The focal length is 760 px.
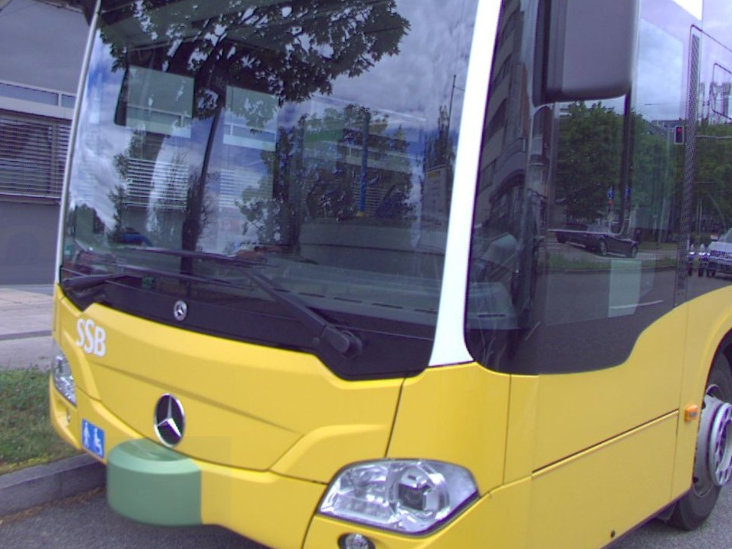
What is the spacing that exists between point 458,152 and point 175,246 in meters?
1.30

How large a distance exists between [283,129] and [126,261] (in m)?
1.97

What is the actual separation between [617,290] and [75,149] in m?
2.57

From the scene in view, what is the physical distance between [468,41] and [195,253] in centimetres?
147

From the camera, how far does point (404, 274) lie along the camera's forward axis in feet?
8.34

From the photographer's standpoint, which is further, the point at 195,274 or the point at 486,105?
the point at 195,274

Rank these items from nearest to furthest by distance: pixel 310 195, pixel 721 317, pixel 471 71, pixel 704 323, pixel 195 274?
pixel 471 71 → pixel 195 274 → pixel 310 195 → pixel 704 323 → pixel 721 317

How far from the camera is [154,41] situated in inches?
152

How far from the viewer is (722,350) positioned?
4.92 metres

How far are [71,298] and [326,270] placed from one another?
1518 mm

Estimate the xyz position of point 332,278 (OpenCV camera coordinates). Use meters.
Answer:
(-0.12, 0.01, 2.68)

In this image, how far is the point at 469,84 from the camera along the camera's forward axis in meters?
2.33

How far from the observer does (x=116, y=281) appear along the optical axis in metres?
3.35

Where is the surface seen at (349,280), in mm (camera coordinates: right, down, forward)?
(-61, 18, 2579)

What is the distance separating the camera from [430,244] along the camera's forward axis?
8.04 feet

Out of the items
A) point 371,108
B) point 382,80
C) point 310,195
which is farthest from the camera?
point 382,80

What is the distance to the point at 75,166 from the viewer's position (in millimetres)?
3682

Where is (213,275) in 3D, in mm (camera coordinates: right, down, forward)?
(-579, 5, 2854)

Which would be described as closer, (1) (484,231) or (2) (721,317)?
(1) (484,231)

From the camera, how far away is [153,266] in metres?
3.09

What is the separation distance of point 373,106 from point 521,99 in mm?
2349

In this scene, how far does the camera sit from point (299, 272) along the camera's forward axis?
279 centimetres

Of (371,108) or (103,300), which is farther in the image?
(371,108)
